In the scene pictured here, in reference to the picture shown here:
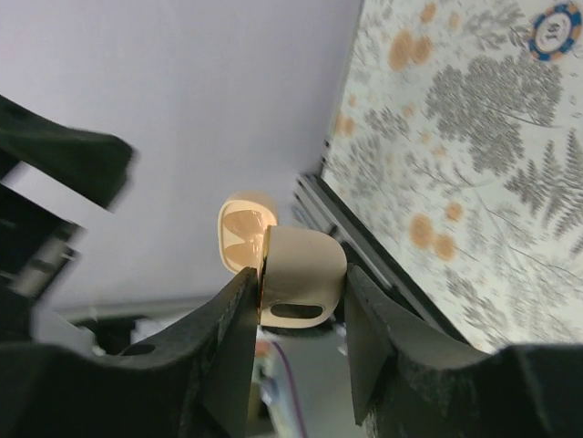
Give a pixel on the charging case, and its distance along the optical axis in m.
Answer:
(301,274), 0.127 m

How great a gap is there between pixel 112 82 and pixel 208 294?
459mm

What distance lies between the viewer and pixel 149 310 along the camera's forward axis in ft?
2.650

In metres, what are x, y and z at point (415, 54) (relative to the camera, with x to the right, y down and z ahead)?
(0.142, -0.188, 0.446)

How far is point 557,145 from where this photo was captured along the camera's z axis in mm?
293

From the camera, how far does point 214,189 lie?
72.4 centimetres

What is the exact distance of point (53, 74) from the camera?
1.811 ft

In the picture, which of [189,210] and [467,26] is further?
[189,210]

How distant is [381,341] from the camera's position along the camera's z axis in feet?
0.249

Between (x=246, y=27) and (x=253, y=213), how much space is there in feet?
1.776

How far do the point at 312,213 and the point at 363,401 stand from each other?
62.0 cm

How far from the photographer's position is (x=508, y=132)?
33.3 cm

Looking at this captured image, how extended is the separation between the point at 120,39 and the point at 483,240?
53.4 cm

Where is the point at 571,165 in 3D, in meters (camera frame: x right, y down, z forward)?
(0.208, -0.040, 0.284)

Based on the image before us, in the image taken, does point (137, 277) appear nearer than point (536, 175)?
No

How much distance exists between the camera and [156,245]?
2.452 feet

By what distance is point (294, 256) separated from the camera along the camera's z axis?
5.03 inches
